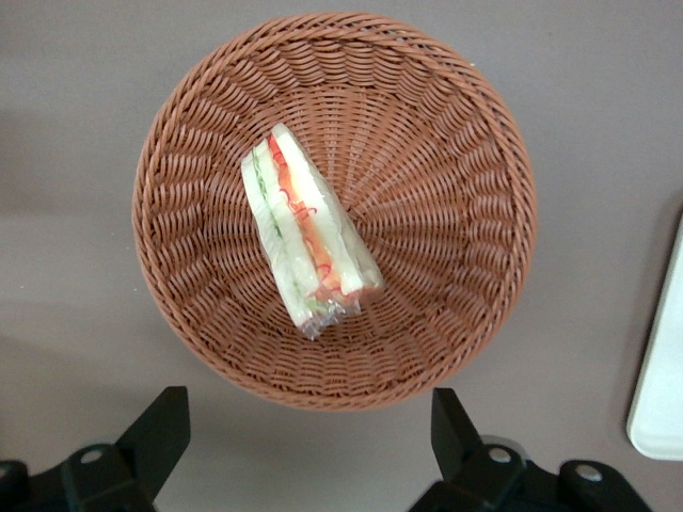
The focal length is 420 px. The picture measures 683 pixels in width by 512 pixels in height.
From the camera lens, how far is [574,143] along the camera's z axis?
13.14 inches

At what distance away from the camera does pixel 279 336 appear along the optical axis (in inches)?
14.47

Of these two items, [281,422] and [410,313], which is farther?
[281,422]

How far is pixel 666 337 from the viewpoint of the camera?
374mm

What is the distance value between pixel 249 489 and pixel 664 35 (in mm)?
543

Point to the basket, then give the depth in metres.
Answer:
(192, 116), 0.291 metres

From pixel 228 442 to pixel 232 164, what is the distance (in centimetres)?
27.2

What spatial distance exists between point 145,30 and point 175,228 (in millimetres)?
154

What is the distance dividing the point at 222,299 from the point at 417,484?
27.5 cm

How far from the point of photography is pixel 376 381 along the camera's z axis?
342mm

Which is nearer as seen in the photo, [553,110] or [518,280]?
[518,280]

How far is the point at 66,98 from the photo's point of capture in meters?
0.330

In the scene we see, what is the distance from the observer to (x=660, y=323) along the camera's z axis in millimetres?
365

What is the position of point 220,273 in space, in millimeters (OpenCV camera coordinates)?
(-107, 10, 356)

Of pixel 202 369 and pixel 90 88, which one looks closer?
pixel 90 88

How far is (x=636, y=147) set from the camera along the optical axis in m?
0.334

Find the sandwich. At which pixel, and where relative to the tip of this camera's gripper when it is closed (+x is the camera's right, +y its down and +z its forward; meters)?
(308,237), offset (-0.009, -0.067, 0.086)

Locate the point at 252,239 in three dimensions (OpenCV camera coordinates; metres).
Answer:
(-0.077, -0.019, 0.345)

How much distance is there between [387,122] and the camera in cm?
31.8
